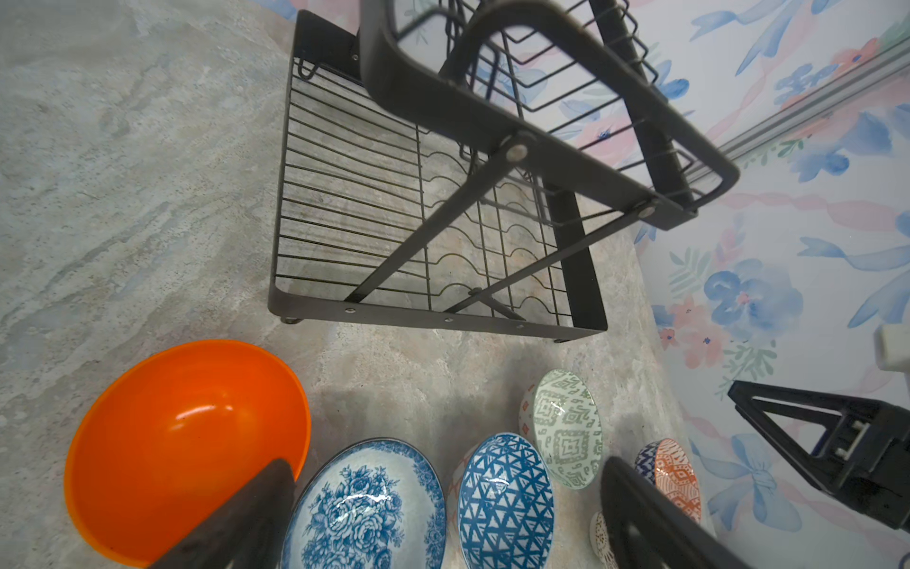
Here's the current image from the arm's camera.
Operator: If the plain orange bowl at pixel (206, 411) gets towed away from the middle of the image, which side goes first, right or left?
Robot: Left
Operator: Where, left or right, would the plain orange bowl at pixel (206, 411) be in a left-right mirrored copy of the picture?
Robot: Right
